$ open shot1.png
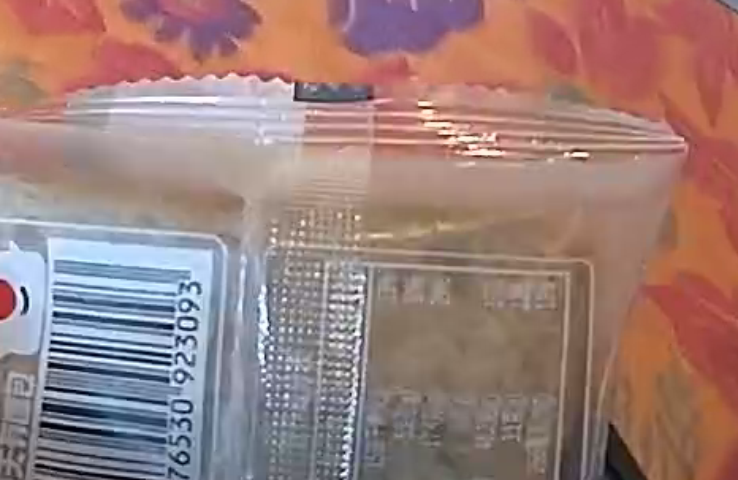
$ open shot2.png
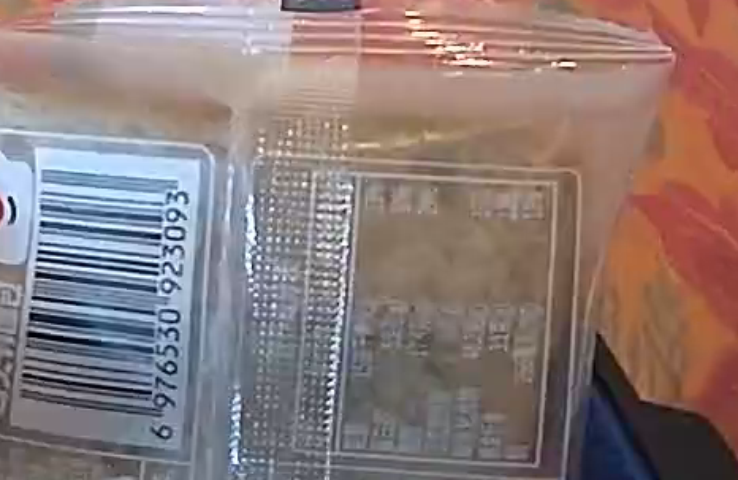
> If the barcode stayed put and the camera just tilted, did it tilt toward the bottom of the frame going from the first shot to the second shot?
Yes
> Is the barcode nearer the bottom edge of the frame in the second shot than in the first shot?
No
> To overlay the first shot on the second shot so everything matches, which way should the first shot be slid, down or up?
Up
